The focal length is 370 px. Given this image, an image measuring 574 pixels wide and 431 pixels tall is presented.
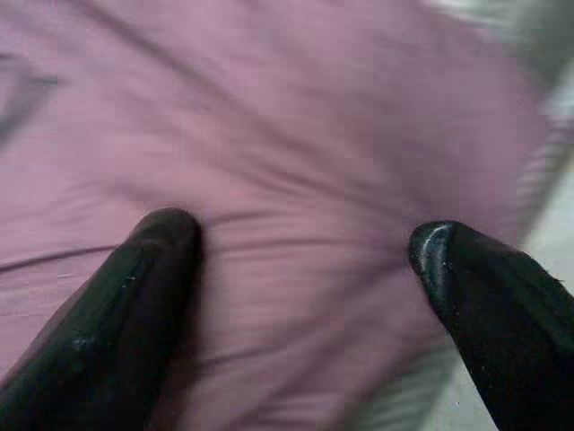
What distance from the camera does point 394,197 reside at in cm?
10.0

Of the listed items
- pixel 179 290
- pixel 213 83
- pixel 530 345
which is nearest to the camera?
pixel 530 345

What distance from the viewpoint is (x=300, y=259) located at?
9.4 cm

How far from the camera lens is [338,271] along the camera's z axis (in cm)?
9.4

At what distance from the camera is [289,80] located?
0.332 feet

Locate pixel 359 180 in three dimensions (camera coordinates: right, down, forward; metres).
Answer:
(0.018, -0.009, 0.097)

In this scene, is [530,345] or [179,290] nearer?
[530,345]

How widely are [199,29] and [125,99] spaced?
3.0 centimetres

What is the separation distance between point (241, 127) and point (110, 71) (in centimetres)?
4.4

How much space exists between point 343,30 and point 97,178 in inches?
3.16

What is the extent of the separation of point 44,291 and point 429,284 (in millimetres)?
99

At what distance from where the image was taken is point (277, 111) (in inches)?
3.94

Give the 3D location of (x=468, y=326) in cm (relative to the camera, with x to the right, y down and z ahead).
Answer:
(3.9, 2.4, 7.9)

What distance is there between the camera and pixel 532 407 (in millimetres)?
62

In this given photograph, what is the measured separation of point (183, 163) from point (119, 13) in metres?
0.051

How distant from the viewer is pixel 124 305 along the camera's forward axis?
6.2cm

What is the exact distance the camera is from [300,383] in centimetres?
9.2

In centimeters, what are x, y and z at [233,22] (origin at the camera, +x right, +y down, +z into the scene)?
(-1.6, -5.5, 10.5)

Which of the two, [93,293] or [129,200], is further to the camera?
[129,200]

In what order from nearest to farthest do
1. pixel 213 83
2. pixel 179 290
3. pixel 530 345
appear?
pixel 530 345
pixel 179 290
pixel 213 83

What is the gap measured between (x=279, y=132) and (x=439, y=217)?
54mm

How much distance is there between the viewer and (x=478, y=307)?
0.076 m
